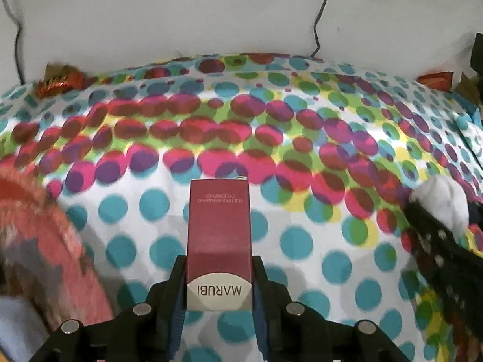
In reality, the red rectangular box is 2.7 cm wide.
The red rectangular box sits 10.5 cm from the camera.
